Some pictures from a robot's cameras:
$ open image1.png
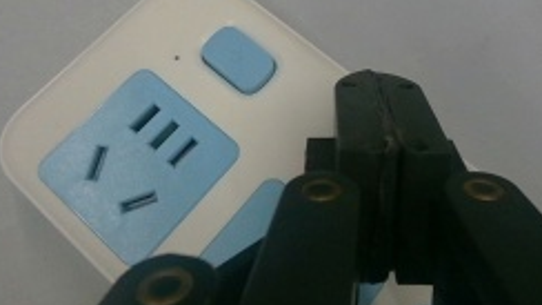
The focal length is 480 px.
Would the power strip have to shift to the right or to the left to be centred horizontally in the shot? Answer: right
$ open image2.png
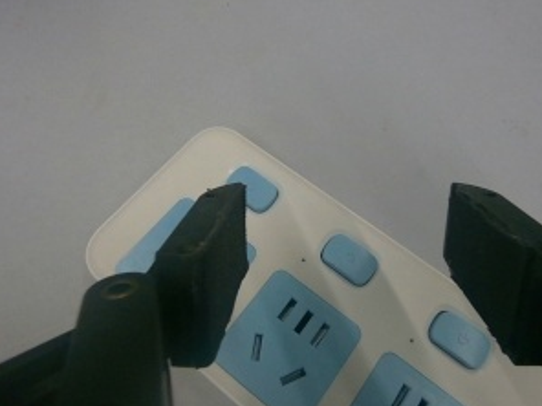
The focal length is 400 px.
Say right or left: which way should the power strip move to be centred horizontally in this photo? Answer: left
